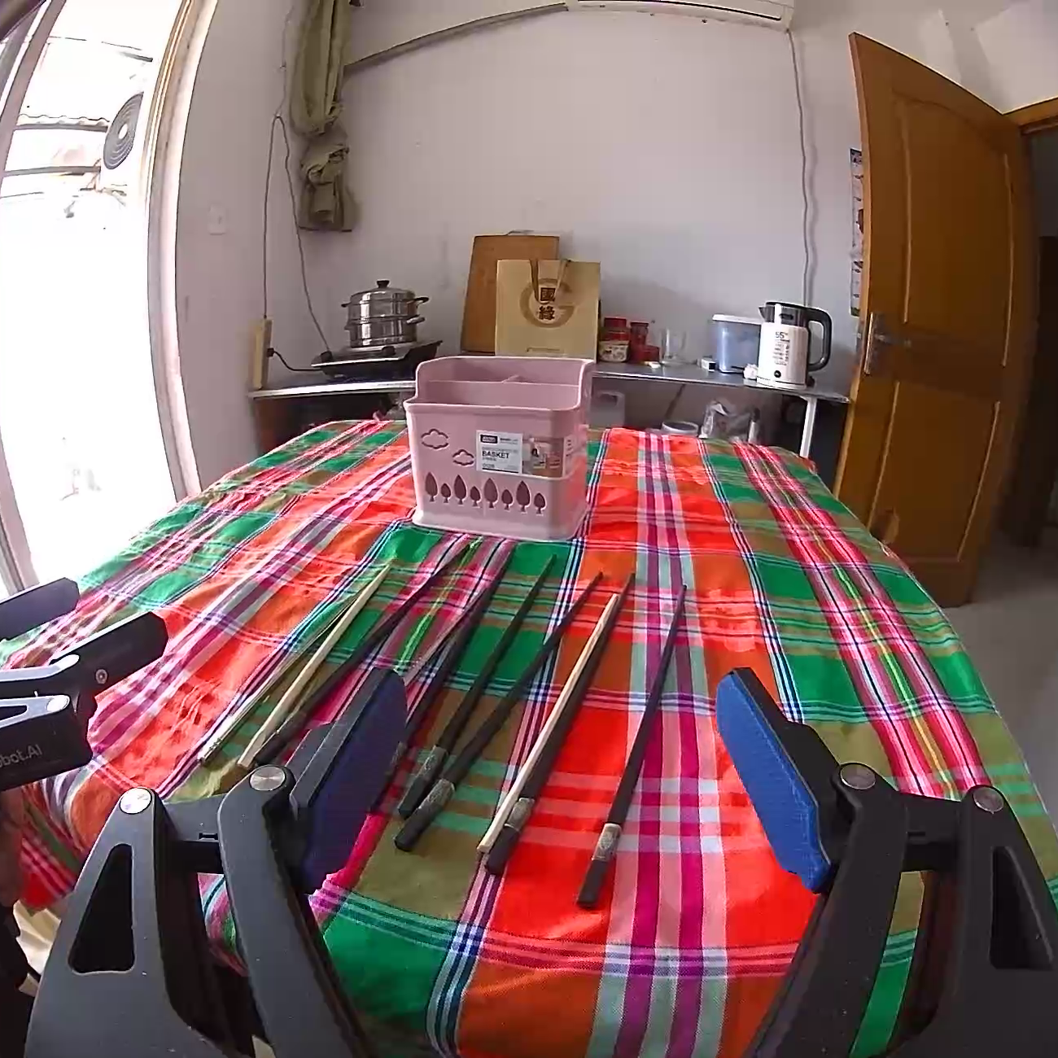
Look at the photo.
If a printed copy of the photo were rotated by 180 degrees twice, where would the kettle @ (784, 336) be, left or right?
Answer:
right
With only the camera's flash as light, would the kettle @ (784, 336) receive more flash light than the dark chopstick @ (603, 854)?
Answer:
no
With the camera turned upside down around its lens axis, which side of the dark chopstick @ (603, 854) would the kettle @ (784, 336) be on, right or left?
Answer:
left
